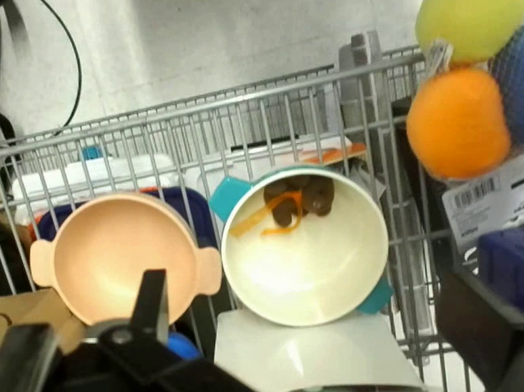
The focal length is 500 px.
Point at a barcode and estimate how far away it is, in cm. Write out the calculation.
Position in the image: (486, 186)
Edge pixels: (456, 204), (495, 182)
Apparent span = sqrt((495 - 456)^2 + (204 - 182)^2) = 45 px
Real span ≈ 3.3 cm
Distance = focal length * real span / apparent span = 500 * 3.3 / 45 = 36.7 cm
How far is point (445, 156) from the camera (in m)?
0.36
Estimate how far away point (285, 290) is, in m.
0.42
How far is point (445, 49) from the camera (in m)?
0.34
